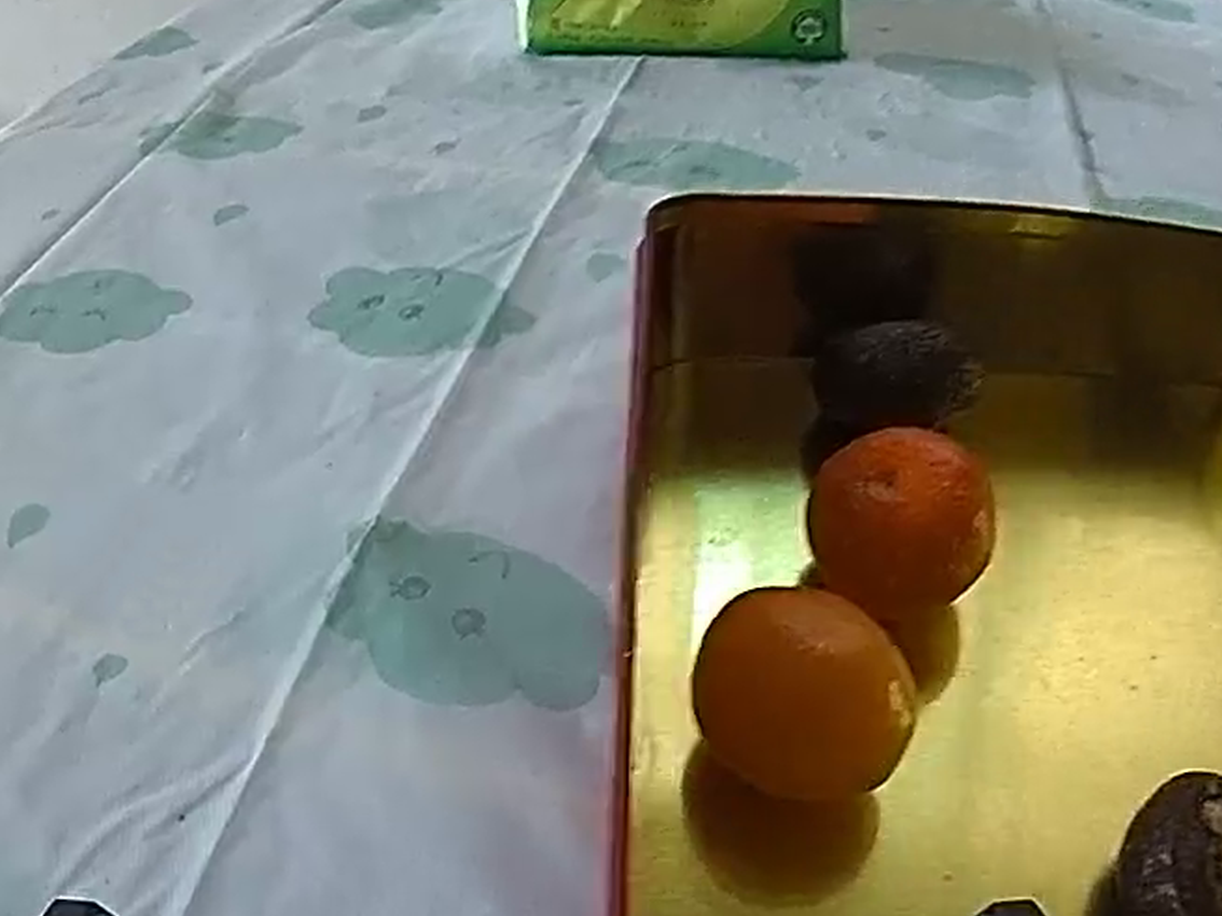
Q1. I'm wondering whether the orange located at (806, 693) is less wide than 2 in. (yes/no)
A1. yes

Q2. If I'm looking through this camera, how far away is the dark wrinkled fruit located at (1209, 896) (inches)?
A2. 6.2 in

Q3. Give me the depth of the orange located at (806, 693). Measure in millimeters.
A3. 184 mm

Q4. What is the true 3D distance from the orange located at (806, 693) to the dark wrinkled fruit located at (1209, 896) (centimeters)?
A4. 7.6 cm

